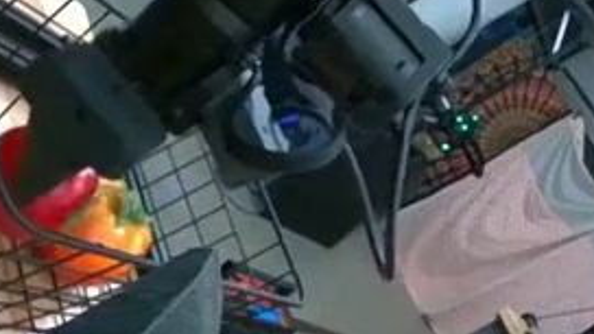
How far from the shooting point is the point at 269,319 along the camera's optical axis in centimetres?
187.5

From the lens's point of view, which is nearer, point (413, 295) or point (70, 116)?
point (70, 116)

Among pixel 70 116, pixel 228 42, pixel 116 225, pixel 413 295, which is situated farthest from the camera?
pixel 413 295

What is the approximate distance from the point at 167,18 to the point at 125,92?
5.3 cm

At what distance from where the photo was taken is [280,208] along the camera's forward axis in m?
3.559

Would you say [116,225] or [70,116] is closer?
[70,116]

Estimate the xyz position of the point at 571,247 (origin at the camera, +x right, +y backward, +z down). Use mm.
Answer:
(1565, -3929, 460)

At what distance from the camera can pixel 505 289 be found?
4041 mm

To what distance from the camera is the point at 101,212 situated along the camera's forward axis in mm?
475

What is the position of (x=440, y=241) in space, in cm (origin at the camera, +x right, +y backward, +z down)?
(86.7, -423.6, 44.6)

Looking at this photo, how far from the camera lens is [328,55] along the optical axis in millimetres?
374

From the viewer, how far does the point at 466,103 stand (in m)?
4.253

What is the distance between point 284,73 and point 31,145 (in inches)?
5.34

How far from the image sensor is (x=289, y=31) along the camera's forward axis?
0.389 metres

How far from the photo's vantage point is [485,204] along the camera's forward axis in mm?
4179

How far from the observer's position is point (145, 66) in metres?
0.378

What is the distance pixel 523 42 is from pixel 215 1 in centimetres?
450.7

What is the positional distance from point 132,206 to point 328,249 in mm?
3463

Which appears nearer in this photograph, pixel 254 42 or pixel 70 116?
pixel 70 116

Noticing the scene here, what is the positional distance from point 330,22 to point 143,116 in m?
0.107

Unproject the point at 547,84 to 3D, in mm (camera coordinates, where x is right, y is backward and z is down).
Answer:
(1562, -4312, -520)

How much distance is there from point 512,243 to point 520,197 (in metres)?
0.276

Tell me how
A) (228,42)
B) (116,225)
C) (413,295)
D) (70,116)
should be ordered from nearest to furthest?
(70,116) < (228,42) < (116,225) < (413,295)
